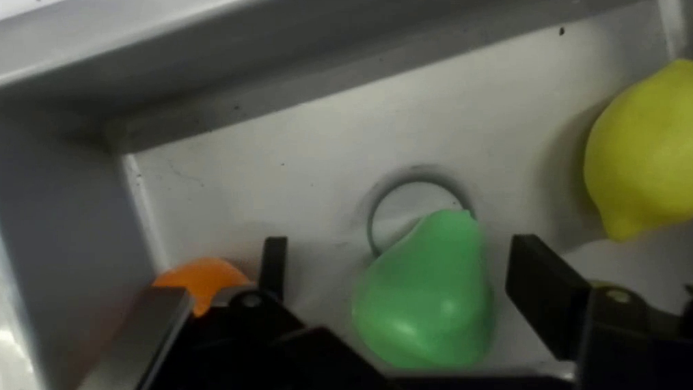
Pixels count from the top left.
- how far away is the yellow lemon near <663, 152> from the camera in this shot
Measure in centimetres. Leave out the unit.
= 13.8
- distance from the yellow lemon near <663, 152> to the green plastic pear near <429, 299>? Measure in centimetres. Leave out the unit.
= 7.3
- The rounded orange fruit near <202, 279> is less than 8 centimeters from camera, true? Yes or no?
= No.
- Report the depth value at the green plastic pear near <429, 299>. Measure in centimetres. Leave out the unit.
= 13.8
